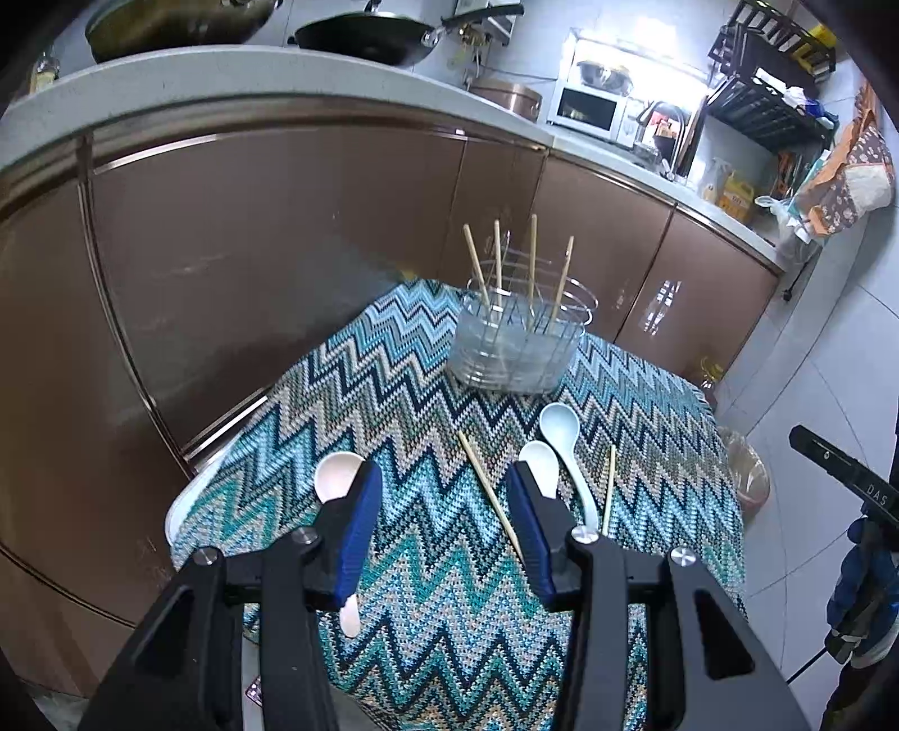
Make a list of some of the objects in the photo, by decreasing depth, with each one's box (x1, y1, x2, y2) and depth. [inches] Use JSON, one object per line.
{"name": "stainless steel pot", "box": [469, 78, 542, 121], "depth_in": 42.5}
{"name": "white microwave", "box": [547, 80, 644, 148], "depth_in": 42.4}
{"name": "white spoon", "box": [539, 403, 599, 531], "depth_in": 14.5}
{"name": "metal wire basket", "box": [448, 233, 598, 394], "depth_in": 14.2}
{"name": "white spoon", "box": [519, 441, 560, 499], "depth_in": 13.0}
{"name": "white spoon", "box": [314, 452, 364, 638], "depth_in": 10.6}

